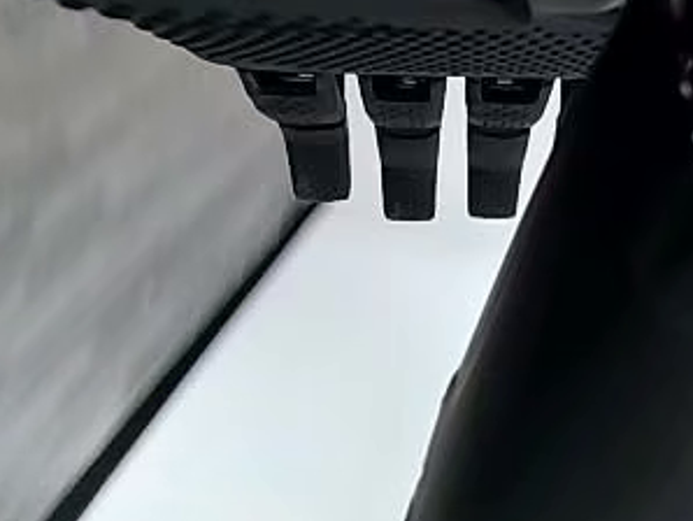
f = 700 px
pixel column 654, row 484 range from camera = 0.066m.
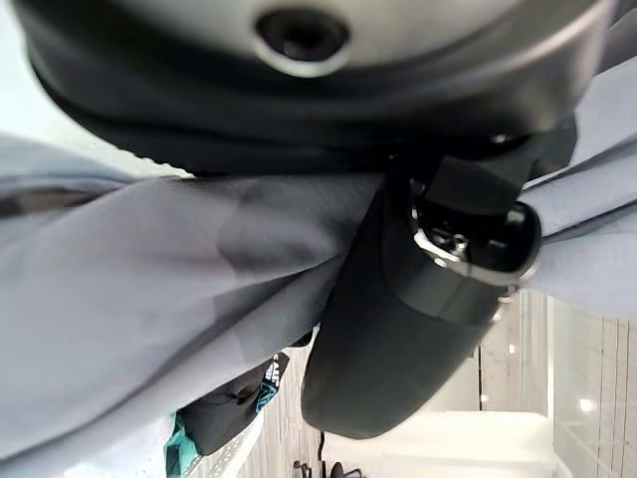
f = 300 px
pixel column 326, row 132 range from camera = 0.064m.
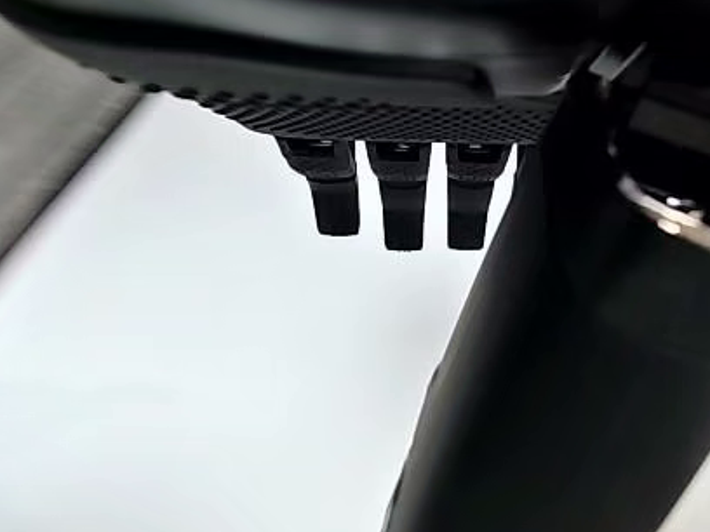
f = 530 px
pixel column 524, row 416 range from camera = 0.069m.
